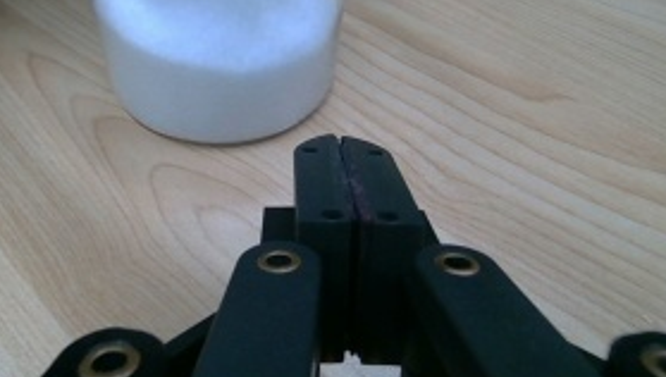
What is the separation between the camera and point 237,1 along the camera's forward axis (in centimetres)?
12.5

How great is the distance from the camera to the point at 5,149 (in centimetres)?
15.2

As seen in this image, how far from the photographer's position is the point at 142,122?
0.162 m

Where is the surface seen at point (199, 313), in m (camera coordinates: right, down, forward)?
(-0.033, 0.031, 0.127)

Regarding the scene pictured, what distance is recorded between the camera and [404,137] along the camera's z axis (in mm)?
173

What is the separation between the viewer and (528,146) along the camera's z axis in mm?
177

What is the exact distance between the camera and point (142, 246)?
136 mm

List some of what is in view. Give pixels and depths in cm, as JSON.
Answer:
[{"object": "jar", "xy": [211, 8], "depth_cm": 12.5}]

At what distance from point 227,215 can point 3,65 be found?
10.6 centimetres

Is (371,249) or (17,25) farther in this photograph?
(17,25)

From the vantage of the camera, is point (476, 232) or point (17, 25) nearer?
point (476, 232)

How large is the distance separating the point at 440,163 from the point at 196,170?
76 mm

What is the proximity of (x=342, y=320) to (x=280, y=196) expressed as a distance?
0.242 feet

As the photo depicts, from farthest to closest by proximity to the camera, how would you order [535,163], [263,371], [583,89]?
[583,89], [535,163], [263,371]

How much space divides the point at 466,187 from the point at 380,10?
0.098 meters

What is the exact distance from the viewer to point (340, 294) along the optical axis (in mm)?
81

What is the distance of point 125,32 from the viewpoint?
0.134 meters

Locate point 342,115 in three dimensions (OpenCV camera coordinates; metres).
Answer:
(0.003, -0.025, 0.177)
